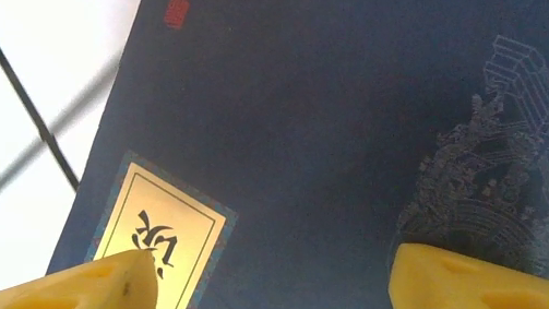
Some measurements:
If I'm looking into the lens and want the yellow label at (154, 216) moved next to the book at (350, 82), do I move it to my right or left?
Answer:
left
Seen from the camera, does reaching the yellow label at (154, 216) from its left put the hand between the book at (350, 82) and the yellow label at (154, 216)?
Answer:
no
